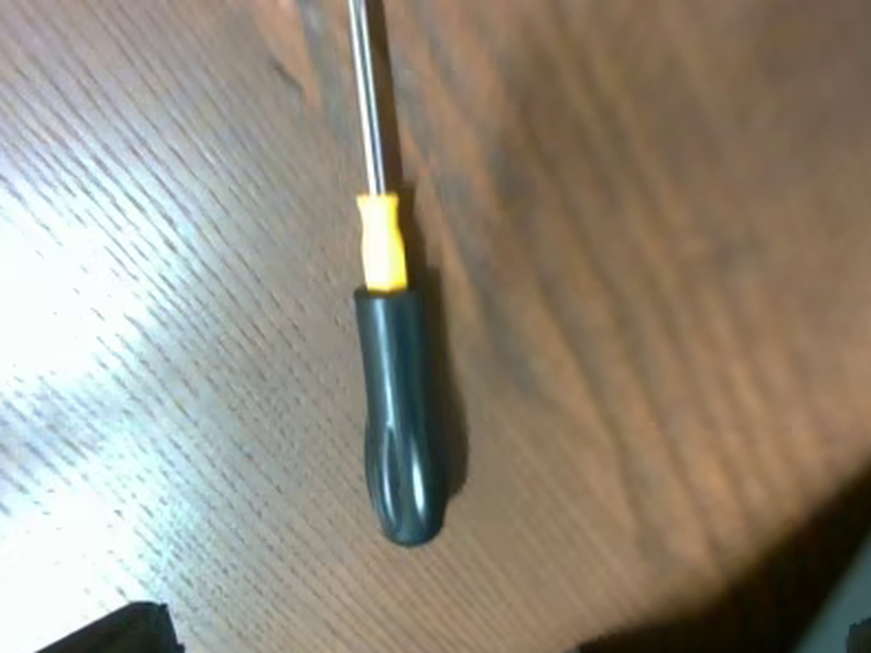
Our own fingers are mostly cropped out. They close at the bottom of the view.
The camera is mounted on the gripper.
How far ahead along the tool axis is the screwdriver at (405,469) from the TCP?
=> 9.5 centimeters
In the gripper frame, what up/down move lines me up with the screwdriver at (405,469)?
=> Down: 3.1 centimeters
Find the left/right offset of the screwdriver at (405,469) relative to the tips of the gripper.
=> Left: 2.9 centimeters
